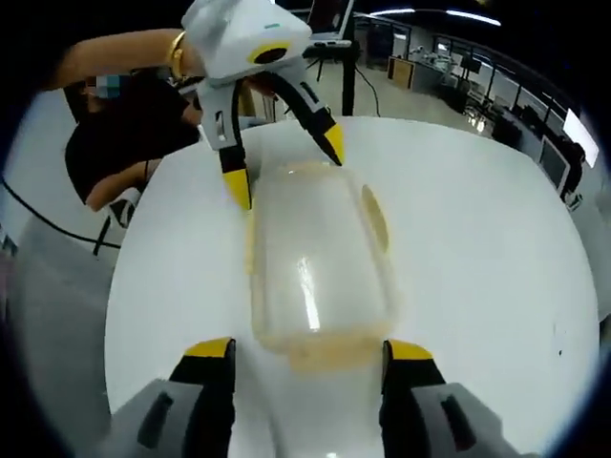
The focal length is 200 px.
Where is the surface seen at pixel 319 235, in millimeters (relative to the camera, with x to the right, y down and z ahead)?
(11, -9, 175)

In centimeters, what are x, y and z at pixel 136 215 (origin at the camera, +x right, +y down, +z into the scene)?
(-24.5, -4.4, 21.2)

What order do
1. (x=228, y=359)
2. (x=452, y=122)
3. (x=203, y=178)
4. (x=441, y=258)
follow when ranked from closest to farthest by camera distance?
(x=228, y=359), (x=441, y=258), (x=203, y=178), (x=452, y=122)

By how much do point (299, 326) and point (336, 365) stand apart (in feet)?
0.128

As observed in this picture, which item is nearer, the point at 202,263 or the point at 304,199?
the point at 202,263

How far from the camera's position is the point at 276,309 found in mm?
142

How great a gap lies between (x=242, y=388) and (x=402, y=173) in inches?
10.84

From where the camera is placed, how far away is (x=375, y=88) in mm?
2603

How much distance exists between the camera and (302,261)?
16.2 cm

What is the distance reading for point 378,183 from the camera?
209mm

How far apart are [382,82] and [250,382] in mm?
4726

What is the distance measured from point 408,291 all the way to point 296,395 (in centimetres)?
11.5

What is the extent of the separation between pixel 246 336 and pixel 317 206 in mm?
132

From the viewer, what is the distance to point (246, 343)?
0.129 m

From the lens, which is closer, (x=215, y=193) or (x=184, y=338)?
(x=184, y=338)

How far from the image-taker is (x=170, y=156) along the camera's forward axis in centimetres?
29.1

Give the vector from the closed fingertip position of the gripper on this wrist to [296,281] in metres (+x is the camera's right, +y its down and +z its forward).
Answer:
(-0.019, -0.027, 0.026)

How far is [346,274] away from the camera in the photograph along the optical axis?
15.5 centimetres

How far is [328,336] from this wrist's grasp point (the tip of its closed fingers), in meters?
0.010

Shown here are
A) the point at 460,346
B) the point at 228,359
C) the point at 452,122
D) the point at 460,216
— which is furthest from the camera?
the point at 452,122

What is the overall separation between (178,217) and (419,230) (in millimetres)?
262

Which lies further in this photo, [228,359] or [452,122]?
[452,122]

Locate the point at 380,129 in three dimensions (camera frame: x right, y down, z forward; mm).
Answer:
(126, -198, 285)

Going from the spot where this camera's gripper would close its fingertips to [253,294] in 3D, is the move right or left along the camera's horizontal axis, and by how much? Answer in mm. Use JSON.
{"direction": "left", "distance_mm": 52}

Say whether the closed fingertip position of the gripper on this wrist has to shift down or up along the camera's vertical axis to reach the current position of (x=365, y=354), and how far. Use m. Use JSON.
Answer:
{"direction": "down", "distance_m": 0.021}

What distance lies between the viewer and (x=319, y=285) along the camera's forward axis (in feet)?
0.494

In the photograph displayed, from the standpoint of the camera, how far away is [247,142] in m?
0.272
